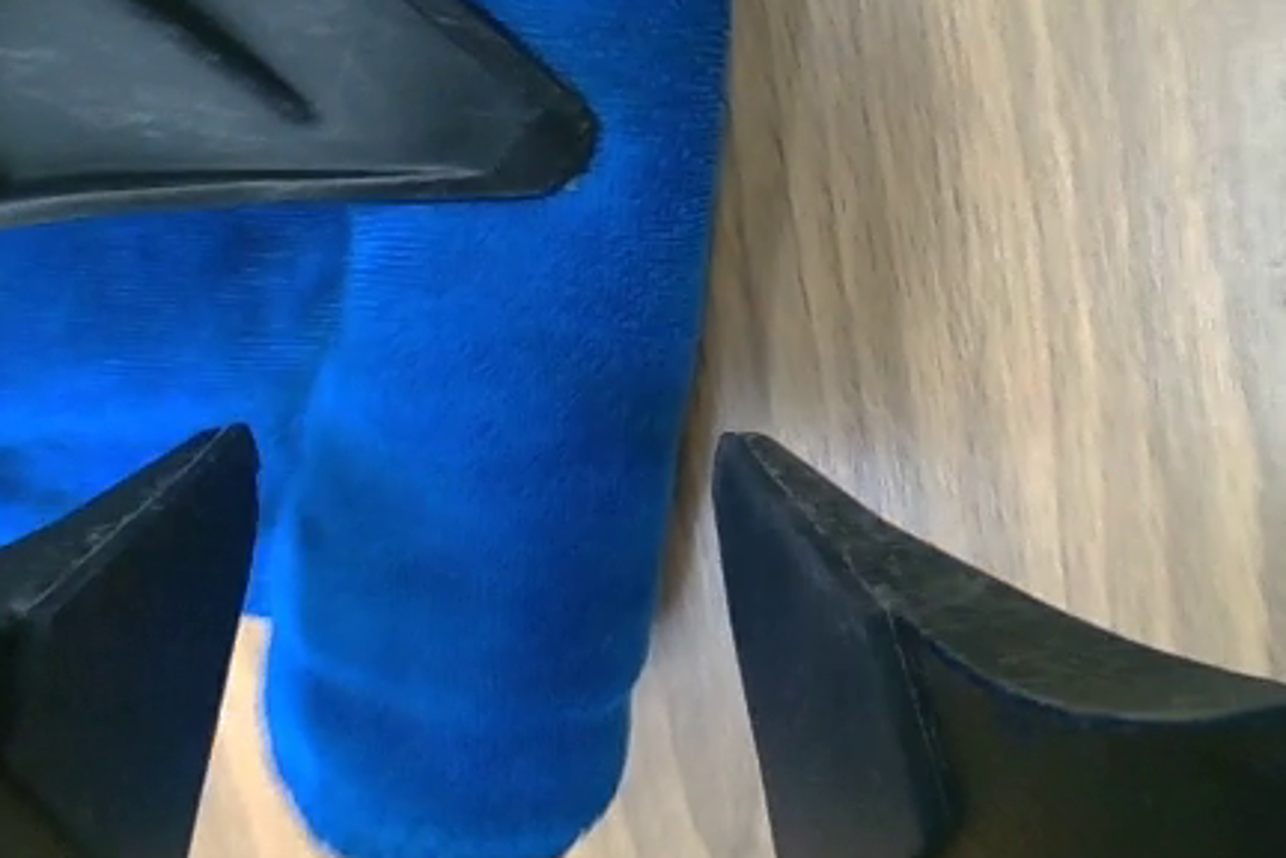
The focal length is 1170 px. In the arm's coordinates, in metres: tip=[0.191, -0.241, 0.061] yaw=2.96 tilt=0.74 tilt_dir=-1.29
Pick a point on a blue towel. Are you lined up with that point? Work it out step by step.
Blue towel: pixel (456, 379)
Going straight down, the gripper lands at: (519, 422)
Error right in the image: about -0.009 m
Error up in the image: about 0.005 m
Image right, in the arm's axes = (cos(yaw), sin(yaw)) = (cos(2.96), sin(2.96)) = (-0.984, 0.181)
Image up, in the arm's axes = (-sin(yaw), cos(yaw)) = (-0.181, -0.984)
Move = error right * image right + error up * image up = -0.009 * (-0.984, 0.181) + 0.005 * (-0.181, -0.984) = (0.008, -0.007) m
Goal = tip + move = (0.191, -0.241) + (0.008, -0.007) = (0.199, -0.248) m
Length of the move = sqrt(0.008^2 + (-0.007)^2) = 0.011 m
Lined up (within 0.02 m)? 0.011 < 0.02, so yes
